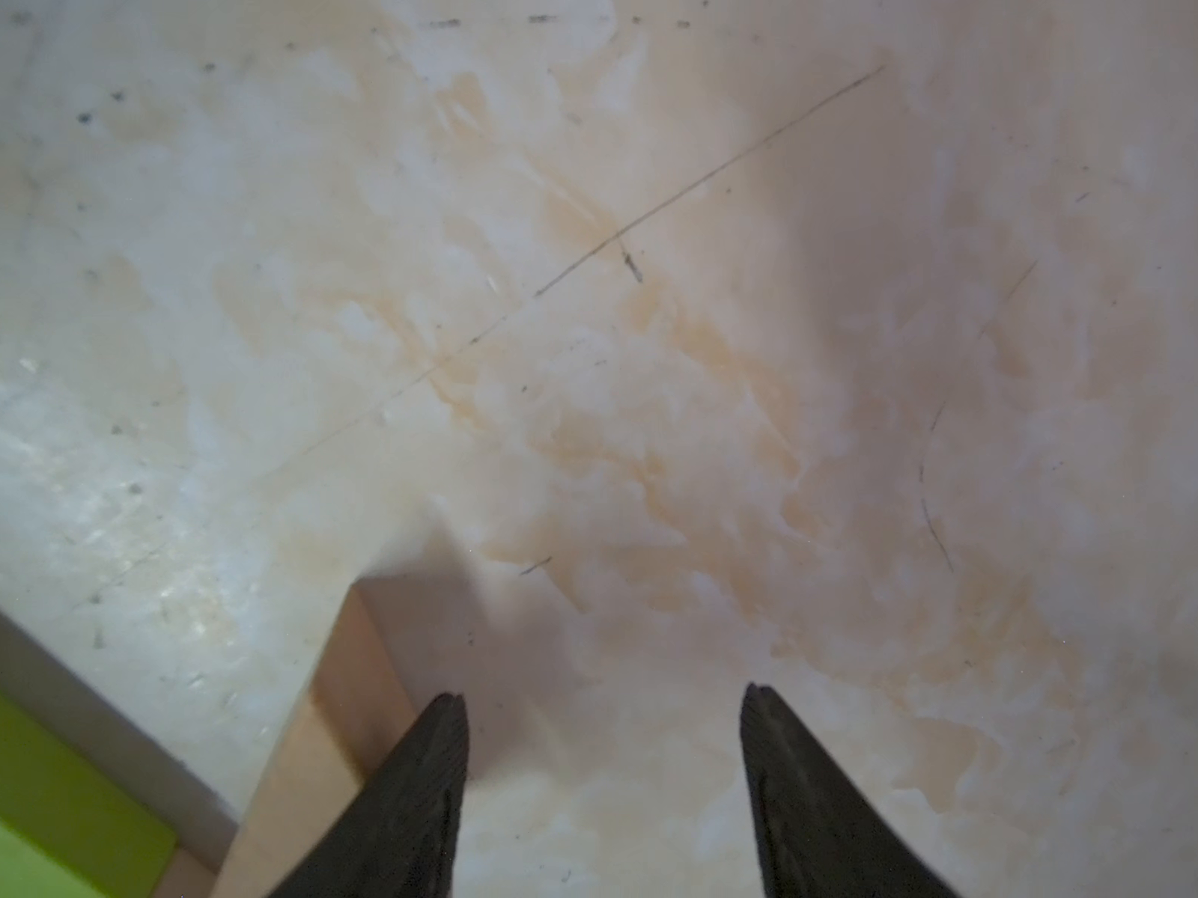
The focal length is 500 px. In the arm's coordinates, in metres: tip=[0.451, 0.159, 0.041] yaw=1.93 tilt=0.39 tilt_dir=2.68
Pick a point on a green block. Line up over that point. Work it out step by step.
Green block: pixel (17, 821)
Going straight down, the gripper lands at: (573, 638)
Error right in the picture: about -0.097 m
Error up in the picture: about -0.007 m
Picture right, in the arm's axes = (cos(yaw), sin(yaw)) = (cos(1.93), sin(1.93)) = (-0.352, 0.936)
Picture up, in the arm's axes = (-sin(yaw), cos(yaw)) = (-0.936, -0.352)
Move = error right * picture right + error up * picture up = -0.097 * (-0.352, 0.936) + (-0.007) * (-0.936, -0.352) = (0.041, -0.088) m
New position = tip + move = (0.451, 0.159) + (0.041, -0.088) = (0.492, 0.071) m
Length of the move = sqrt(0.041^2 + (-0.088)^2) = 0.097 m
Lined up to begin with (within 0.02 m)? 0.097 >= 0.02, so no
